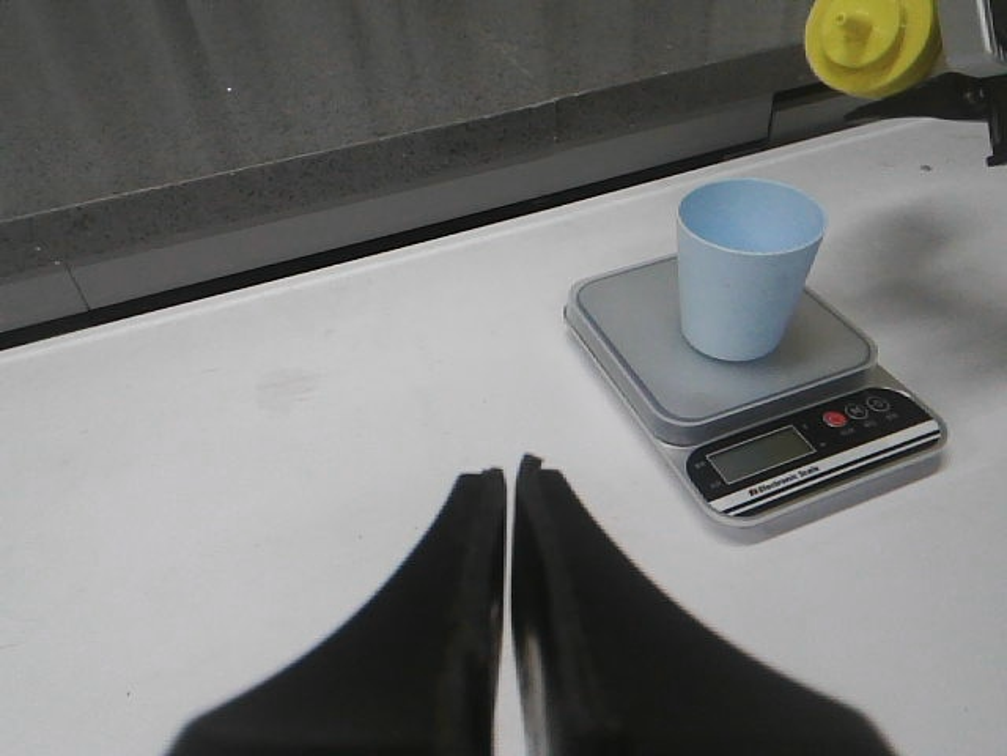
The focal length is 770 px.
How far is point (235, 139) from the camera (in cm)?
57.9
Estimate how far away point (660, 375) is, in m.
0.441
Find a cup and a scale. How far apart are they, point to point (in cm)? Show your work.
Cup: pixel (749, 232), depth ≈ 44.7 cm
Scale: pixel (784, 432), depth ≈ 42.4 cm
Difference across the image ≈ 11.3 cm
Depth difference = 44.7 − 42.4 = 2.3 cm
Straight-line distance = √(difference across the image² + depth difference²) = √(11.3² + 2.3²) = 11.5 cm
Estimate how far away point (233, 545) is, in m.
0.415
